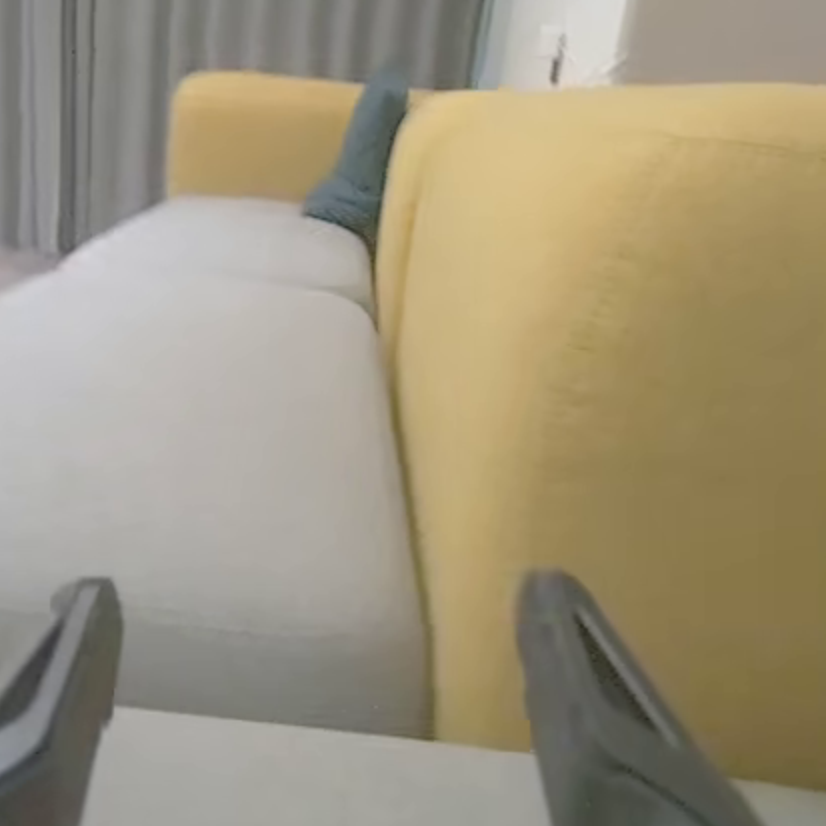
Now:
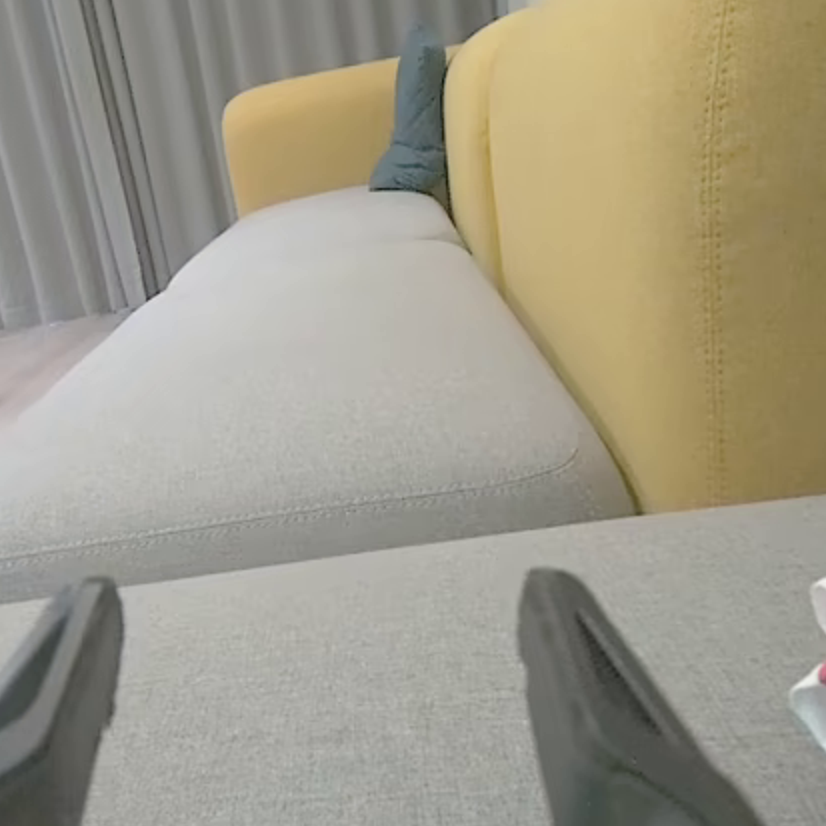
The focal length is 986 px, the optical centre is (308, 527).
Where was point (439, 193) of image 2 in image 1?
[367, 238]
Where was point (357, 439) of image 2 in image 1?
[164, 545]
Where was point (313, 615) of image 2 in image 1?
hidden
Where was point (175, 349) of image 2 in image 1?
[29, 359]
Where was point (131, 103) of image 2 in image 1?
[90, 43]
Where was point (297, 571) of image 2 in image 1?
hidden
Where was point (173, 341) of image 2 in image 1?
[29, 352]
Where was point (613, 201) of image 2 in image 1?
[478, 376]
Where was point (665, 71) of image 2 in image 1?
[546, 287]
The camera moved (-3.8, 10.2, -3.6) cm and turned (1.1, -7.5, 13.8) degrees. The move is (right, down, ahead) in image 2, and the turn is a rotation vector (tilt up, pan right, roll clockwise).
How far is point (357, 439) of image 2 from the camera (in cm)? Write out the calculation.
Match in image 1: (164, 545)
Lens distortion: small
Corrected for the turn = (164, 545) rotated by (-1.1, 7.5, -13.8) degrees = (303, 582)
Shift in y = 582 - 439 = 143 px
Pixels from centre = 582 - 527 = 55 px
Depth = (focal length * move down - pixels from centre * move ahead) / shift = (986 * 10.2 - 55 * (-3.6)) / 143 = (10057.2 - (-198)) / 143 = 10255.2 / 143 = 71.7 cm
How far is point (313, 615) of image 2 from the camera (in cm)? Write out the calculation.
Match in image 1: hidden, so can't triangulate
Depth ≈ 42.4 cm
